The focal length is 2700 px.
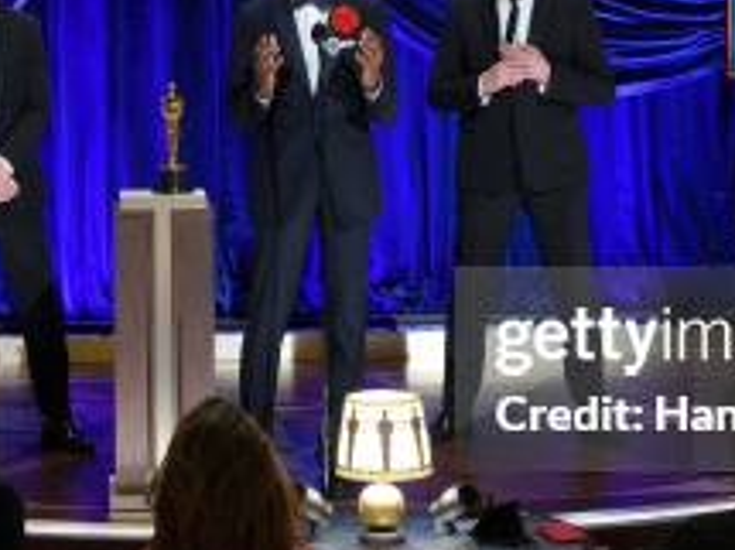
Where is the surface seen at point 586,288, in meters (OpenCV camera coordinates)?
(0.53, 0.03, 6.63)

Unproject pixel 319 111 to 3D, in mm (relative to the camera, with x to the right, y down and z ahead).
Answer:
(-111, -380, 6252)

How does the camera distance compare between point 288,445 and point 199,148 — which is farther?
point 199,148

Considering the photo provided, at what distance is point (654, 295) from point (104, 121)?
185cm

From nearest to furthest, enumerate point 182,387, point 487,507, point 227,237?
point 487,507, point 182,387, point 227,237

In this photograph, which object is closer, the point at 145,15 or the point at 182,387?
the point at 182,387

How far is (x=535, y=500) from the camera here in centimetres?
608

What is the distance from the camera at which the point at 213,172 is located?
28.4ft

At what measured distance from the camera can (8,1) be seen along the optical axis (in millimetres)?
8545

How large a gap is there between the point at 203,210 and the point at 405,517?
1130 millimetres

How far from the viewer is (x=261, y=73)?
6.07m

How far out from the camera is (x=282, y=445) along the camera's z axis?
6.72 metres

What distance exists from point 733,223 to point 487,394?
6.45 ft

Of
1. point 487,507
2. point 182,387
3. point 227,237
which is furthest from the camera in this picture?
point 227,237

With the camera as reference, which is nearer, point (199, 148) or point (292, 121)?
point (292, 121)

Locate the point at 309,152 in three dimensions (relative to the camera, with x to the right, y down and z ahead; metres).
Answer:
(-0.13, -0.29, 6.26)

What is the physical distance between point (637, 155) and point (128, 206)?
3302mm

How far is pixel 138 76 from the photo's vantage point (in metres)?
8.66

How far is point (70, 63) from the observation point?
8653 mm

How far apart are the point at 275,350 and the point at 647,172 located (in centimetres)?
275

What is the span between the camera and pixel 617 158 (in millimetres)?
8723

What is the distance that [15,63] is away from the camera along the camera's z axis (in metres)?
6.59

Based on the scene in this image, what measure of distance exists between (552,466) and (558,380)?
0.61 m
